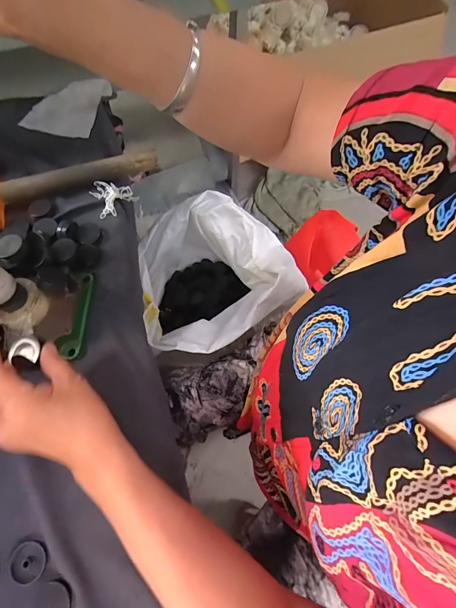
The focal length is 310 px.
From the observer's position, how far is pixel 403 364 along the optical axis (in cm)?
20.5

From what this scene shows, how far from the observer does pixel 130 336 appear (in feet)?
1.250

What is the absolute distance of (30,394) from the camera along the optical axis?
0.810 ft

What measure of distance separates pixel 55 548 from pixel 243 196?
1023 millimetres

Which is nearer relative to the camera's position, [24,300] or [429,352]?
[429,352]

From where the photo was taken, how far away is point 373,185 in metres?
0.257

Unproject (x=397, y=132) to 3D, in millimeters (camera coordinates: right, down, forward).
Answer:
(118, -121, 230)

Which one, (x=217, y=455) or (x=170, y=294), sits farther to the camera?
(x=217, y=455)

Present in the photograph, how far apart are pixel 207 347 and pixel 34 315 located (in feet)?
0.736

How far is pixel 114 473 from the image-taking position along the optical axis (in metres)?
0.255

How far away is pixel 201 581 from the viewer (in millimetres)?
238

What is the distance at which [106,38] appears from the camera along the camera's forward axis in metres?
0.193

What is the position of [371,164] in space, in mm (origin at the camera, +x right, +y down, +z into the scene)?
(108, -106, 246)

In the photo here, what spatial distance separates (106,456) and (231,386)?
223mm

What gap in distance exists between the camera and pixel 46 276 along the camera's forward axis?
37.1cm

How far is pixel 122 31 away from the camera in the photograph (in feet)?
0.642

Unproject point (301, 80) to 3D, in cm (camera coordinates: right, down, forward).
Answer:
(6.3, -19.3, 27.6)

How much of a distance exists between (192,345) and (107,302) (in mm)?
131

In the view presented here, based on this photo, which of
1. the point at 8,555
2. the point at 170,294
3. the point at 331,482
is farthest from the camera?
the point at 170,294

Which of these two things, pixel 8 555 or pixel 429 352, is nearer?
pixel 429 352

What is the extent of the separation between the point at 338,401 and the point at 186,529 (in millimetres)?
163

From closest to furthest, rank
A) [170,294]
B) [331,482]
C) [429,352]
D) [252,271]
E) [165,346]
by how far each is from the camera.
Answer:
[429,352]
[331,482]
[165,346]
[252,271]
[170,294]

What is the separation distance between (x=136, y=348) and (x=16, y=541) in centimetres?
22.3
